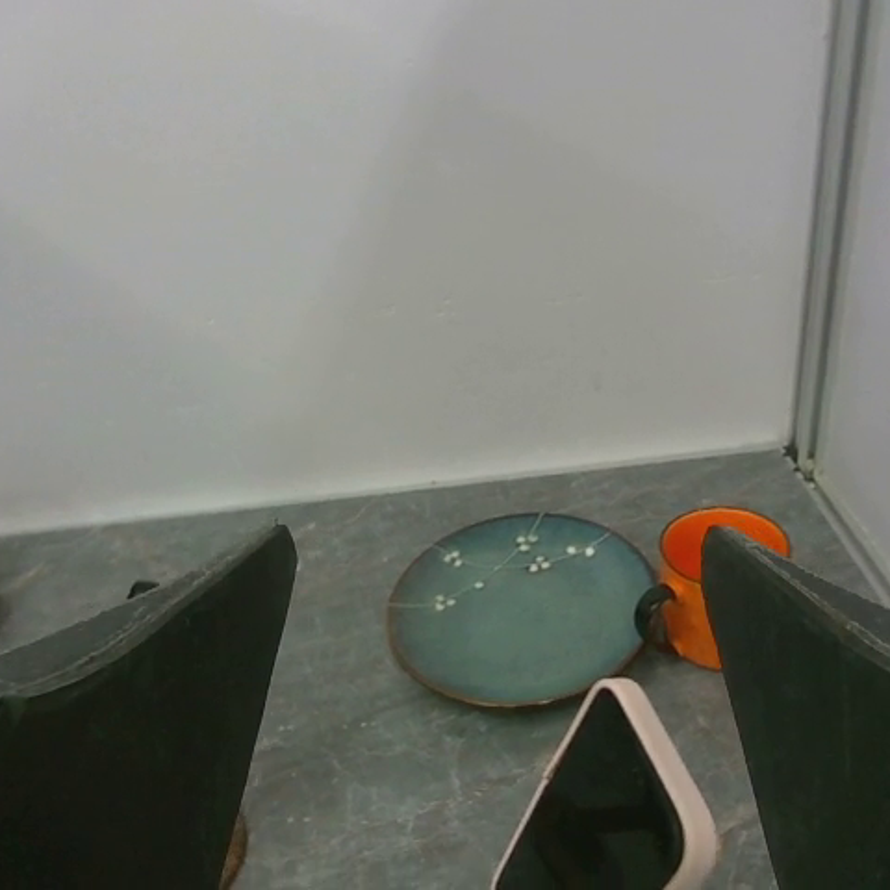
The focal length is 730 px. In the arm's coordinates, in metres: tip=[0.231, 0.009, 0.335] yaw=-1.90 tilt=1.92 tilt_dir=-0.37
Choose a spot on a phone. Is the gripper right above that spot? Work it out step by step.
Phone: pixel (616, 820)
Spot straight below the gripper: below the picture
Offset right in the picture: about 0.023 m
Offset up in the picture: about 0.035 m
Picture right, in the arm's axes = (cos(yaw), sin(yaw)) = (cos(-1.90), sin(-1.90)) = (-0.323, -0.946)
Picture up, in the arm's axes = (-sin(yaw), cos(yaw)) = (0.946, -0.323)
Move = offset right * picture right + offset up * picture up = 0.023 * (-0.323, -0.946) + 0.035 * (0.946, -0.323) = (0.026, -0.033) m
New position = tip + move = (0.231, 0.009) + (0.026, -0.033) = (0.257, -0.024) m
Length of the move = sqrt(0.026^2 + (-0.033)^2) = 0.042 m
Lined up (within 0.02 m)? 0.042 >= 0.02, so no
